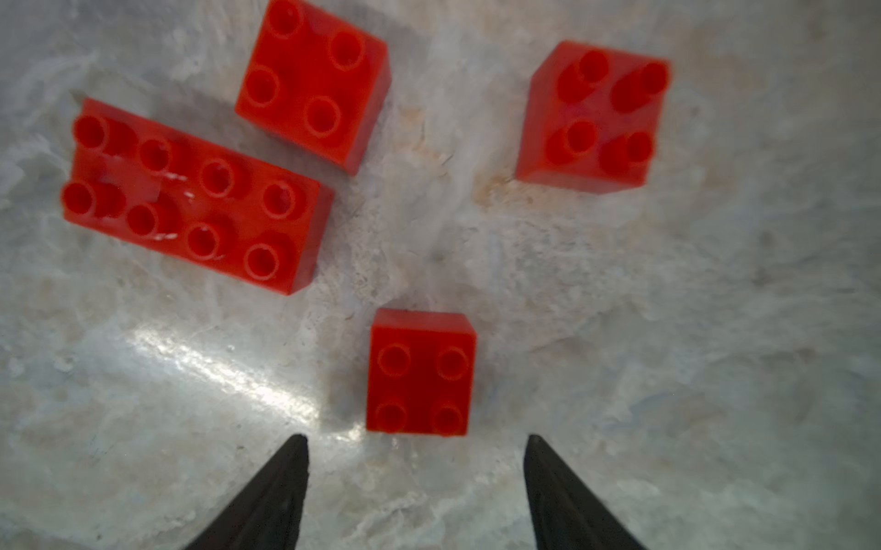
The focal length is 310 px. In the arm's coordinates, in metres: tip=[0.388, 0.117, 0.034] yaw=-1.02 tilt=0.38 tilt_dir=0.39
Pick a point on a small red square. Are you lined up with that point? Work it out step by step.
Small red square: pixel (421, 371)
Spot straight below the gripper: (420, 414)
Gap right in the image ≈ -0.001 m
Gap up in the image ≈ 0.024 m
Image right, in the arm's axes = (cos(yaw), sin(yaw)) = (cos(-1.02), sin(-1.02)) = (0.523, -0.852)
Image up, in the arm's axes = (-sin(yaw), cos(yaw)) = (0.852, 0.523)
Move = gap right × image right + gap up × image up = -0.001 × (0.523, -0.852) + 0.024 × (0.852, 0.523) = (0.020, 0.013) m
Target = tip + move = (0.388, 0.117) + (0.020, 0.013) = (0.408, 0.130) m
Length of the move = √(0.020² + 0.013²) = 0.024 m
Lined up (within 0.02 m)? 0.024 ≥ 0.02, so no
